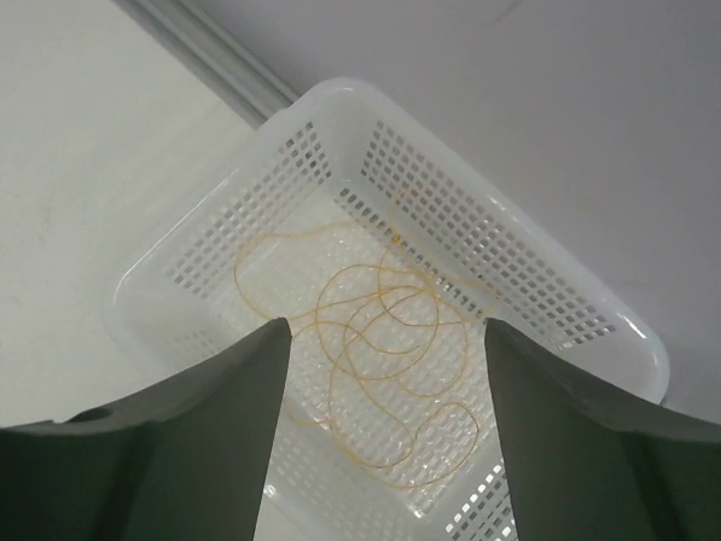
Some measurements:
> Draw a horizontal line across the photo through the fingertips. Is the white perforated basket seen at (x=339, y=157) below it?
no
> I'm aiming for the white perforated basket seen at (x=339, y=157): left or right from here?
left
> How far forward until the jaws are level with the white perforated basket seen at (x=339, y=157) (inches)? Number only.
11
